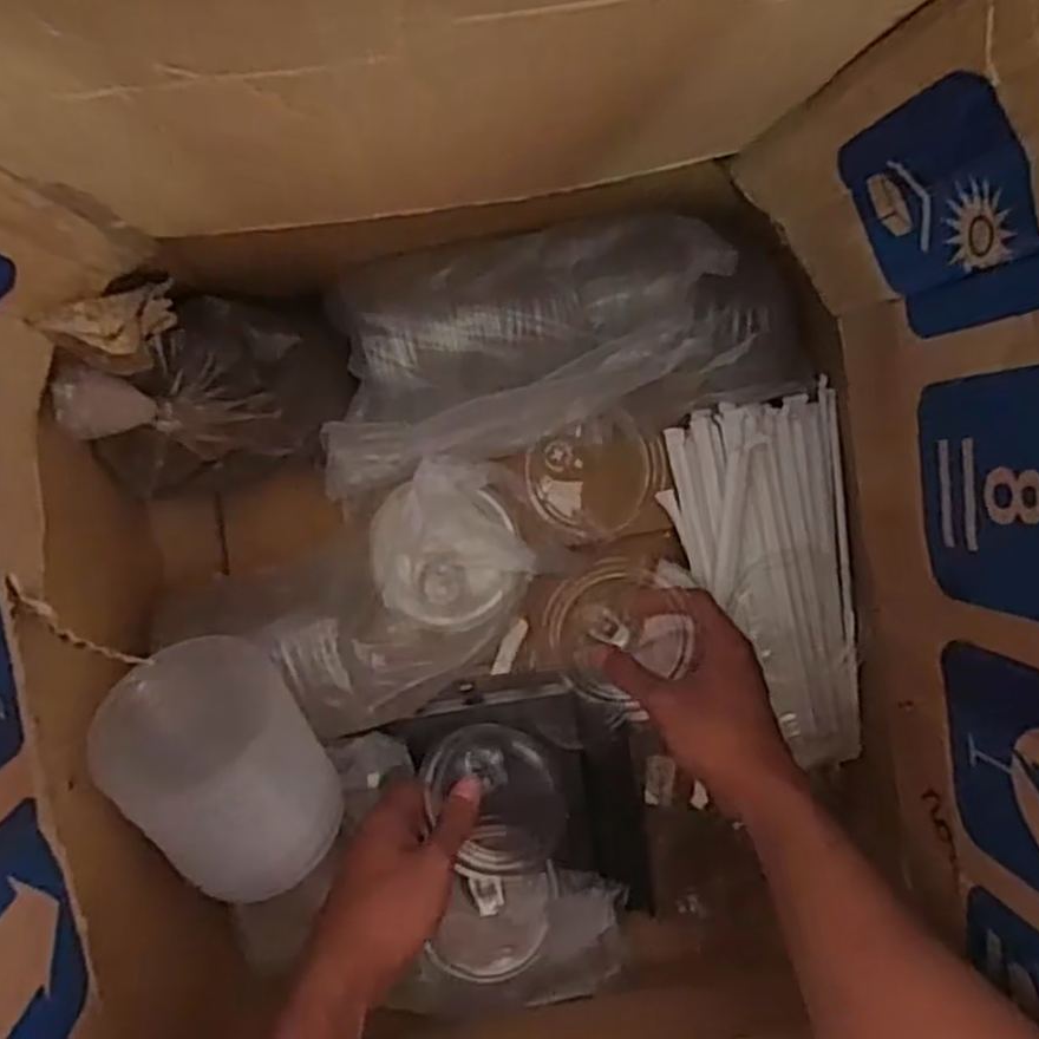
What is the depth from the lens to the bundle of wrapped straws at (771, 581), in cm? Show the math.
Edge pixels: (773, 404), (806, 769)
Physical size parallel to the image plane ≈ 24.4 cm
Size in pixels = √((806 - 773)² + (769 - 404)²) = 366 px
Focal length ≈ 880 px
Distance = focal length × physical size / size in pixels = 880 × 24.4 / 366 = 58.7 cm
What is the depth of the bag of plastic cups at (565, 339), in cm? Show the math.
Edge pixels: (321, 433), (798, 321)
Physical size parallel to the image plane ≈ 29.5 cm
Size in pixels = √((798 - 321)² + (433 - 321)²) = 490 px
Distance = focal length × physical size / size in pixels = 880 × 29.5 / 490 = 53.0 cm
